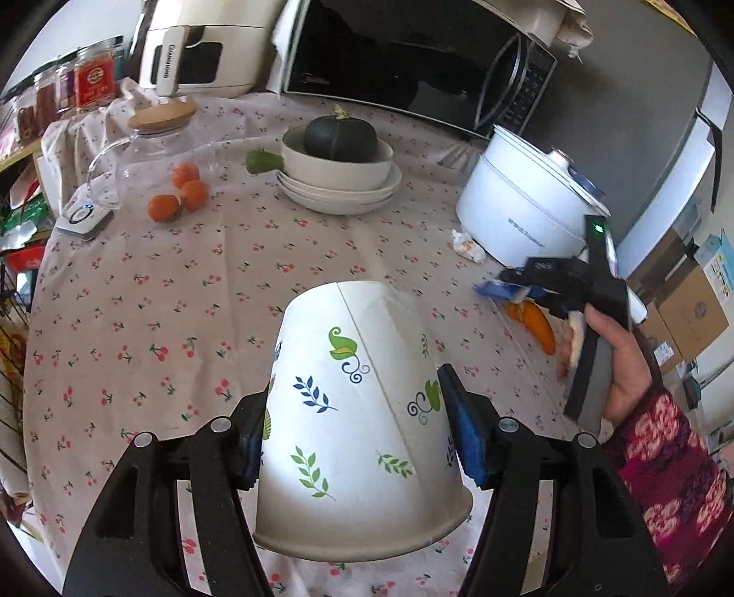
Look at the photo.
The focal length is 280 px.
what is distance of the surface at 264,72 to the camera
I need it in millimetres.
Around 358 millimetres
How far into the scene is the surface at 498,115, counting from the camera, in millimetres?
Around 396 millimetres
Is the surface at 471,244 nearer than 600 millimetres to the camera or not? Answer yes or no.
Yes
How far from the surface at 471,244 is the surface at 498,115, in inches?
Around 11.2 inches
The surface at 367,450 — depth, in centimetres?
Around 7.1 centimetres
